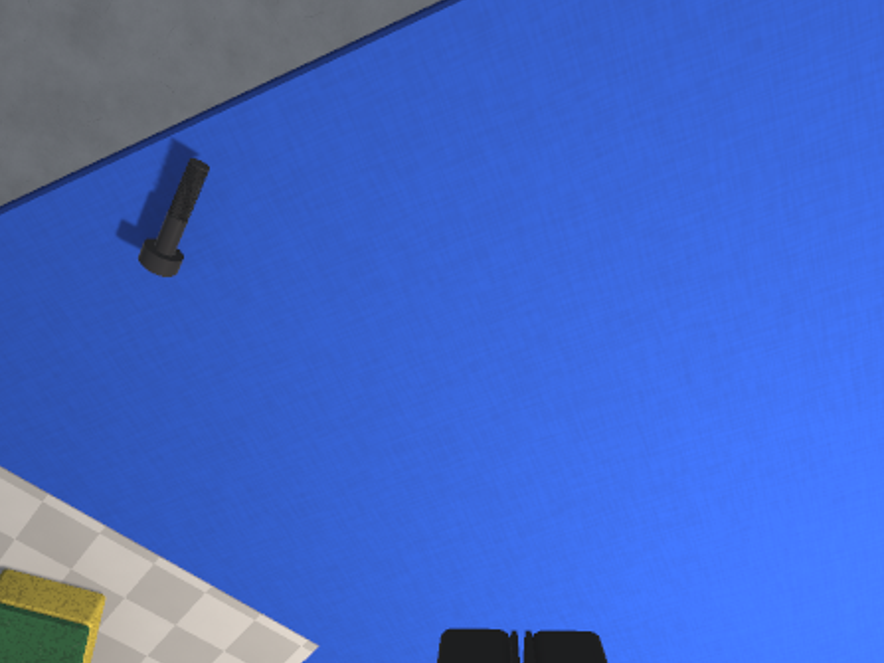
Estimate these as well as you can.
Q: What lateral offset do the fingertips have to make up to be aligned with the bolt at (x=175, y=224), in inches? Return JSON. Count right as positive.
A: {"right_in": -5.5}
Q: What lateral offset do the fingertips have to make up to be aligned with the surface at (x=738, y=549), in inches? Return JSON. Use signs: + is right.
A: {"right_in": 6.4}
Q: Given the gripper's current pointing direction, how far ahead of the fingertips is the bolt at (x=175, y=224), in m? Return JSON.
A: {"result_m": 0.284}
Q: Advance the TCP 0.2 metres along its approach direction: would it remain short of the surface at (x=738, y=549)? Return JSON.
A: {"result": true}
